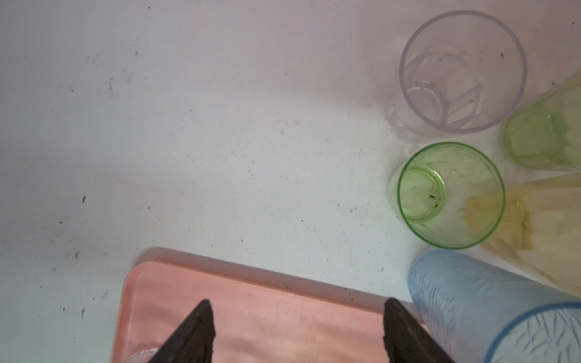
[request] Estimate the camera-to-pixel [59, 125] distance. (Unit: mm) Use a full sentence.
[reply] Pixel [59, 125] sits 328 mm from the camera.
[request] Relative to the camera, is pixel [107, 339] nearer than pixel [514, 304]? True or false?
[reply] False.
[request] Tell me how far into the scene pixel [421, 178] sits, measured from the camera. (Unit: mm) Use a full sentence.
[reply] Pixel [421, 178] lies at roughly 258 mm from the camera.
